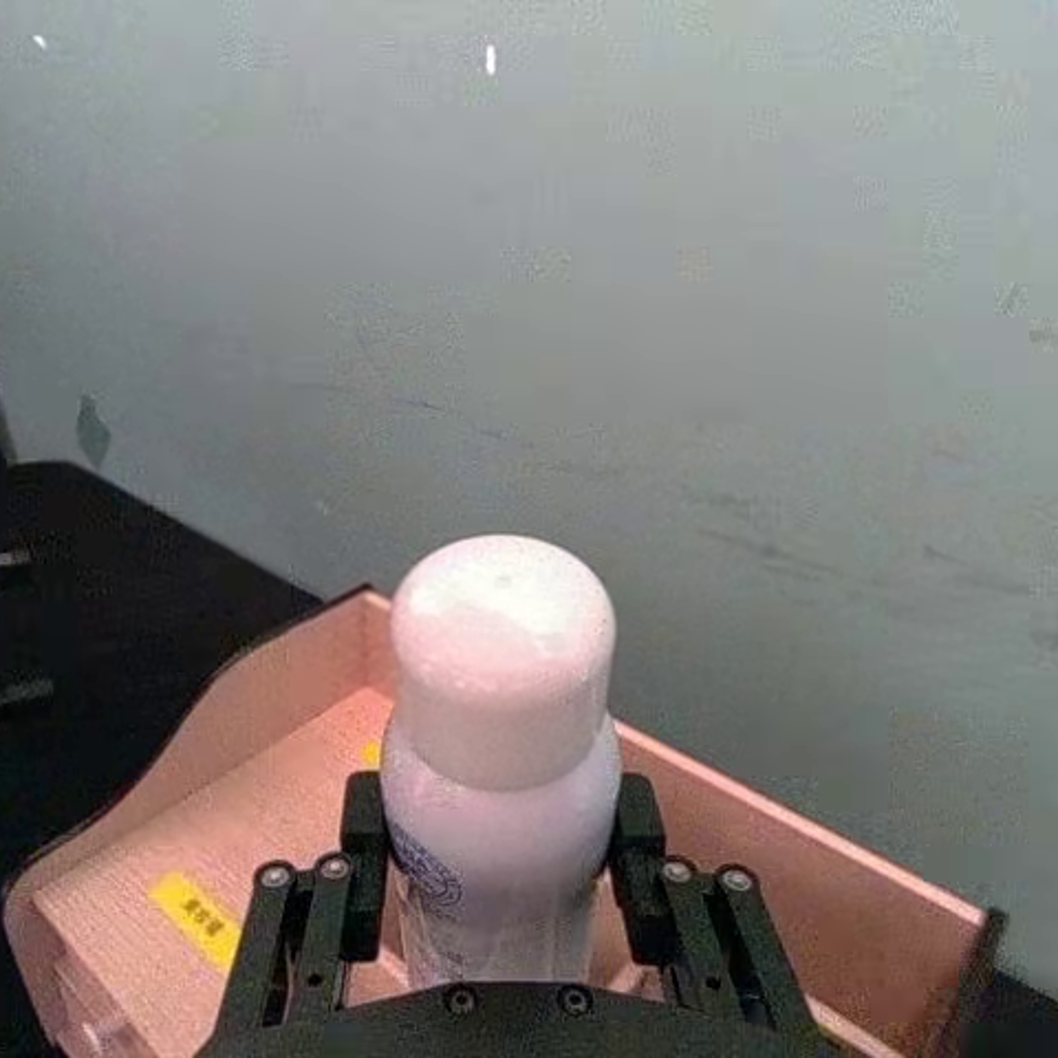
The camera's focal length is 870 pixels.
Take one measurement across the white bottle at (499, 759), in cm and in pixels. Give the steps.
Actual size ≈ 3.8 cm
Opposite edges: (381, 764), (617, 756)
Size in pixels = sqrt((617 - 381)^2 + (764 - 756)^2) = 236 px
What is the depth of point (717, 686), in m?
0.448
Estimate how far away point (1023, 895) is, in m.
0.378
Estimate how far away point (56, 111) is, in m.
0.664
